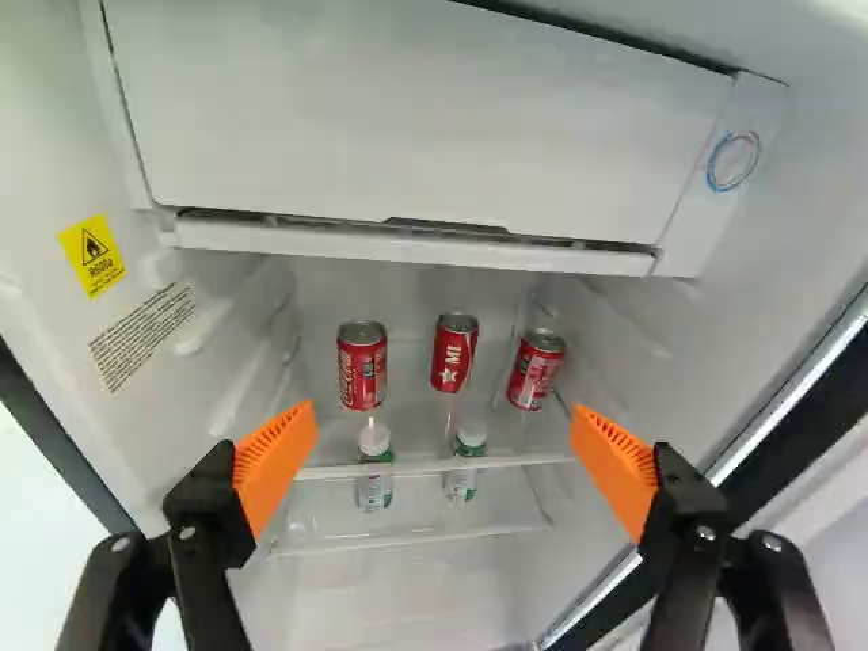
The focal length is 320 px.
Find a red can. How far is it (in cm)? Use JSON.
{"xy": [360, 338], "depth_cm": 36.6}
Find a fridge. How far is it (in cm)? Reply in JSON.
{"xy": [239, 179], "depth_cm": 17.4}
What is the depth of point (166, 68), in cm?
14.1
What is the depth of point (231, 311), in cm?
28.5
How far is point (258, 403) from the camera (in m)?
0.35
